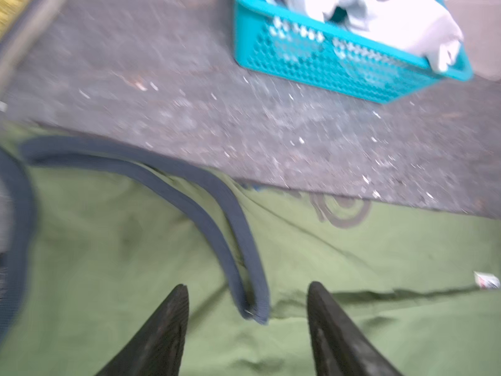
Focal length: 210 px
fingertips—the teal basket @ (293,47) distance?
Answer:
27.0 centimetres
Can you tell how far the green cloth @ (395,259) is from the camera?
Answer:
27.5 centimetres
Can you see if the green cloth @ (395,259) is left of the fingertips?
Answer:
No
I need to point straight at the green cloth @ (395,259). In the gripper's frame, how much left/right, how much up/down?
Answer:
Right: 19.4 centimetres, down: 12.0 centimetres
